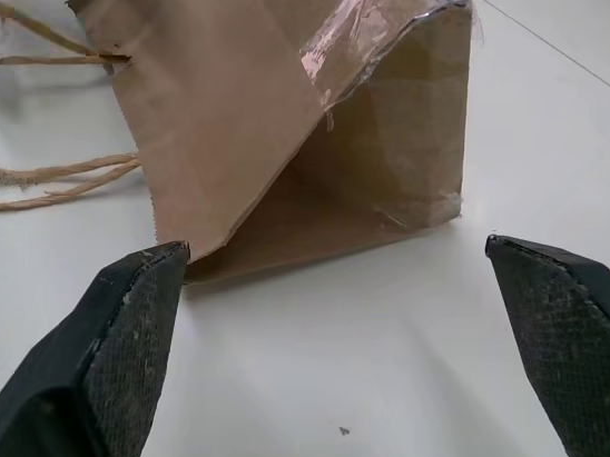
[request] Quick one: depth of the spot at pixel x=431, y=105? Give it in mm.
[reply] I'd say 137mm.
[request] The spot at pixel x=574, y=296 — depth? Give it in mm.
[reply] The depth is 73mm.
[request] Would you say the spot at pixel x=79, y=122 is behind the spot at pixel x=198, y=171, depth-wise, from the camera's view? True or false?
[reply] true
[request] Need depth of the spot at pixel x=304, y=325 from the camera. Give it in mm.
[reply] Its depth is about 156mm.
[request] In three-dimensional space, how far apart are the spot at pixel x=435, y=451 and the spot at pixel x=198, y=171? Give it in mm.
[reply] The distance is about 120mm.
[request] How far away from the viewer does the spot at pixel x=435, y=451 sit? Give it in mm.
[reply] Maybe 138mm.
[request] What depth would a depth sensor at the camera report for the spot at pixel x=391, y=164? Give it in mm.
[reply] Roughly 159mm.
